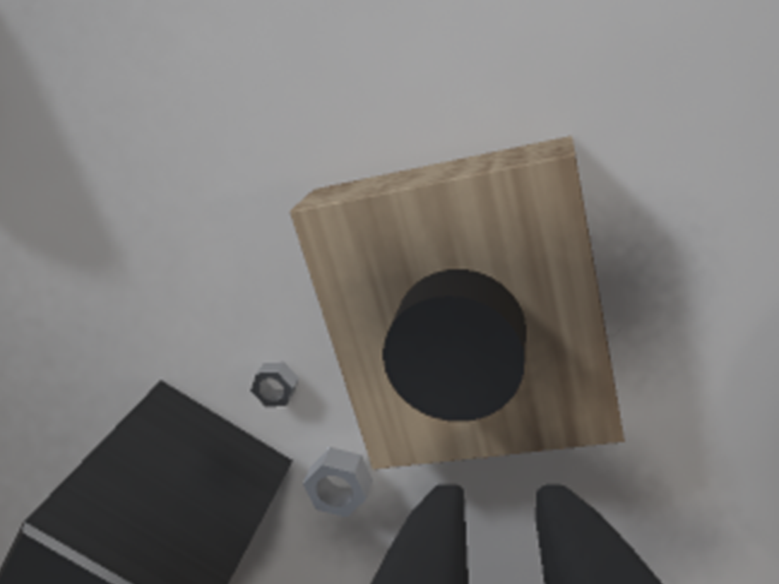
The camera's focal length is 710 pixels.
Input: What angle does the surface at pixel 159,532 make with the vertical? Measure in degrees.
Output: 0
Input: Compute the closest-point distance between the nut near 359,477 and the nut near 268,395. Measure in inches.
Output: 0.9
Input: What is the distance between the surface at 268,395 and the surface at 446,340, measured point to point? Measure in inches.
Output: 3.3
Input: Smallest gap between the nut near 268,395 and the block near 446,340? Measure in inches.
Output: 1.0
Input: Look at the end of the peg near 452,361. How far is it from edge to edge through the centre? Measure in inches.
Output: 1.4
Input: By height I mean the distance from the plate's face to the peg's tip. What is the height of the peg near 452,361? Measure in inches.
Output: 0.7
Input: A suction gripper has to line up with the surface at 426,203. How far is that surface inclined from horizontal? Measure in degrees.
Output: 0
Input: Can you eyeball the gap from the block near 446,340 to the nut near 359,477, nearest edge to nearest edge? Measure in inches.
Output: 0.6
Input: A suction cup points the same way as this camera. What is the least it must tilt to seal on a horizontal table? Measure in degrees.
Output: 27
